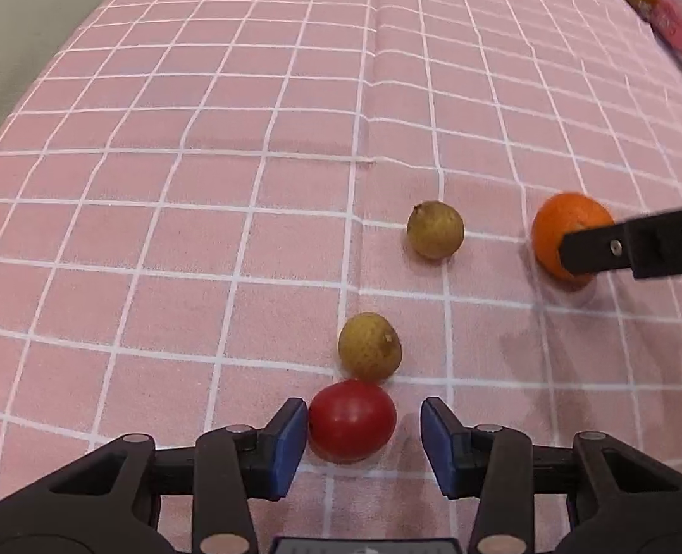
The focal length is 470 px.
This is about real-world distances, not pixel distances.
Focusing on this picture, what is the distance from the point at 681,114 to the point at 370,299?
1.181 ft

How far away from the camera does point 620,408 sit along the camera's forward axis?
0.601 feet

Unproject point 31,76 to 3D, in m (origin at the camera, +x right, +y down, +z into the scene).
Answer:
(-0.258, -0.169, 0.305)

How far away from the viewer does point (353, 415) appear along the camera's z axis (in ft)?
0.502

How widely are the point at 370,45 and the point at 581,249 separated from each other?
0.229 metres

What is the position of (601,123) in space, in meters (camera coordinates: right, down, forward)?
(0.190, -0.116, 0.297)

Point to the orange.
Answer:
(564, 228)

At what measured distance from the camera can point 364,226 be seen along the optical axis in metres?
0.223

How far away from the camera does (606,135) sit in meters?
0.290

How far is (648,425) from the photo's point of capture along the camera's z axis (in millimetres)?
179

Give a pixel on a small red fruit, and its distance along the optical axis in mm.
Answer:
[352, 420], 153 mm

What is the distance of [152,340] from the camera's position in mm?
185

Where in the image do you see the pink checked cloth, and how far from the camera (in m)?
(298,96), 0.273 m

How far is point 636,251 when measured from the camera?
0.123 metres

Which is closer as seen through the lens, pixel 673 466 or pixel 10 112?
pixel 673 466

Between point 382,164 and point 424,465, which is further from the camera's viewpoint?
point 382,164

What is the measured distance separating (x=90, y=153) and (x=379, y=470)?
22.7 centimetres

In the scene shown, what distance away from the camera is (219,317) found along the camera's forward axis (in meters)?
0.193

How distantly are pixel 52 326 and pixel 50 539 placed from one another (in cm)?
15.9
